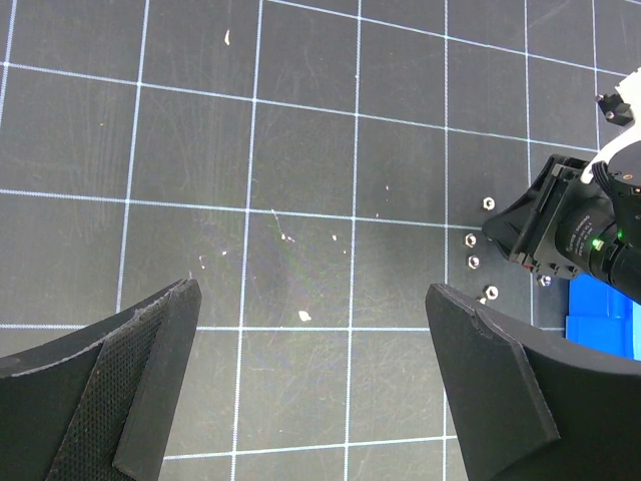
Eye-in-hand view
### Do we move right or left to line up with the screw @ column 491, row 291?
right

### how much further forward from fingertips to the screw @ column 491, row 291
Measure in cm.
14.6

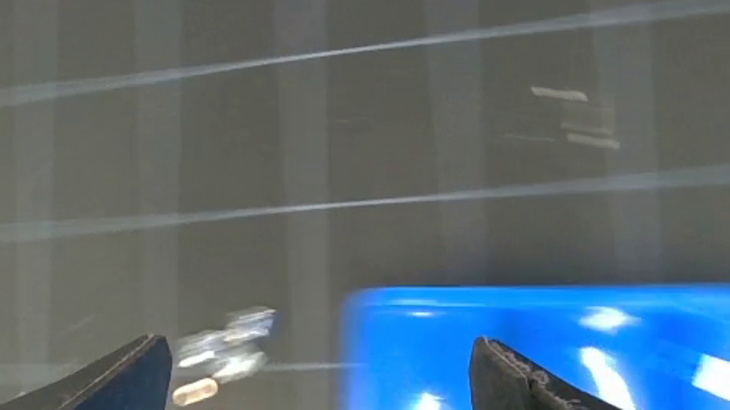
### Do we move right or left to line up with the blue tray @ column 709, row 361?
right

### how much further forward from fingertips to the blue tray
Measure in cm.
10.5

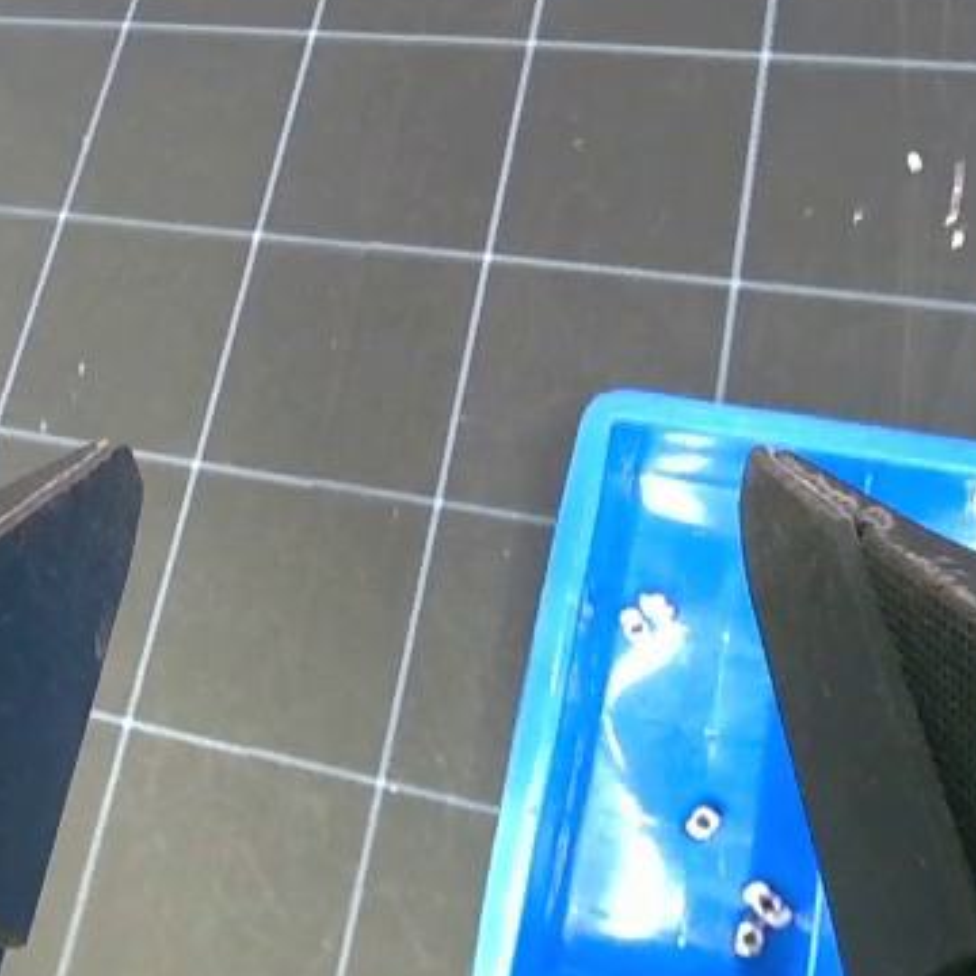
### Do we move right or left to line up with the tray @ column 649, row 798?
right

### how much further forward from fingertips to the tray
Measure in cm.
3.6

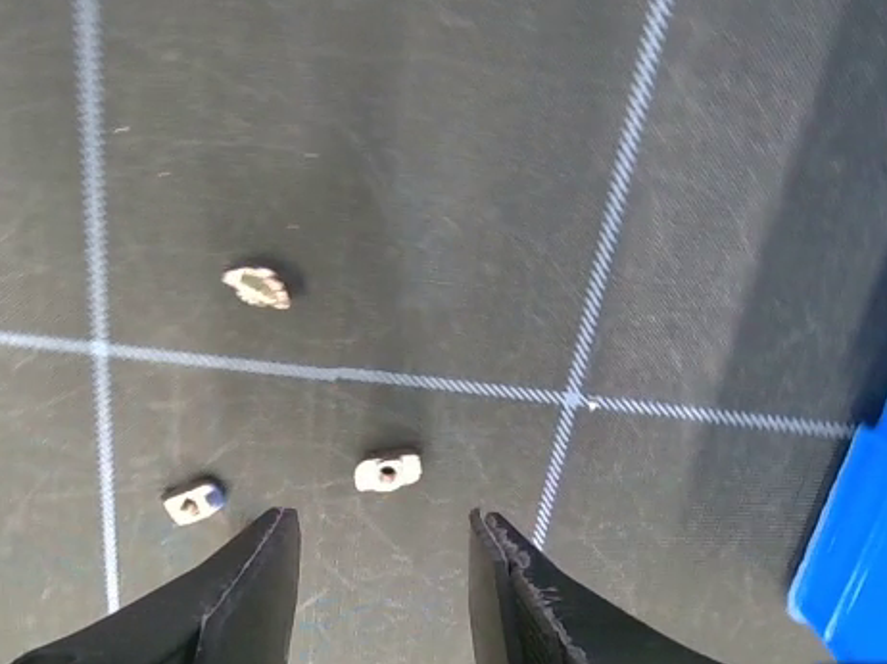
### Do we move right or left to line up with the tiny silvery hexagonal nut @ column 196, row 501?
left

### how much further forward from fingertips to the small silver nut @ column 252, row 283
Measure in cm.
4.6

